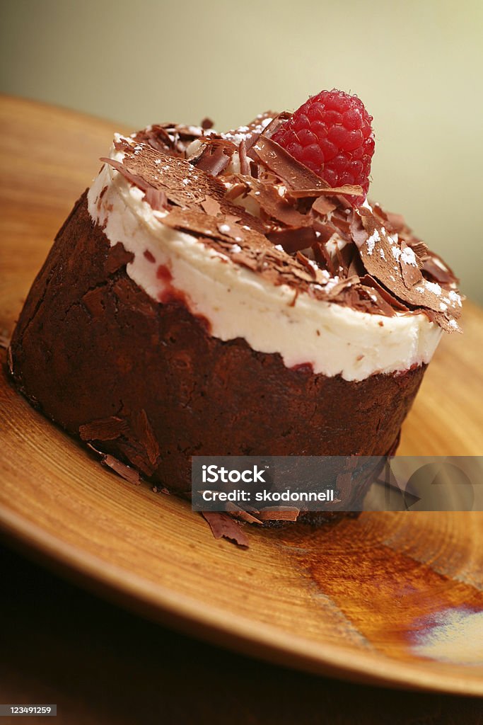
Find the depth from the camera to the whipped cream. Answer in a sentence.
I'd estimate 23.9 cm.

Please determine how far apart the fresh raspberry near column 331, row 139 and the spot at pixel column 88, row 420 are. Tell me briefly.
Roughly 7.7 cm in a straight line.

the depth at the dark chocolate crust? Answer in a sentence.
The dark chocolate crust sits about 24.6 cm away.

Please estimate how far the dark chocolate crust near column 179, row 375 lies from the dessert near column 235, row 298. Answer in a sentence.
I get 2.0 cm.

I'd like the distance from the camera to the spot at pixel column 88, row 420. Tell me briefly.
Close to 25.4 cm.

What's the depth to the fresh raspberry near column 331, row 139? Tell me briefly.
Estimated at 25.8 cm.

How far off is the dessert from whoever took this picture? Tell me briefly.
About 23.9 cm from the camera.

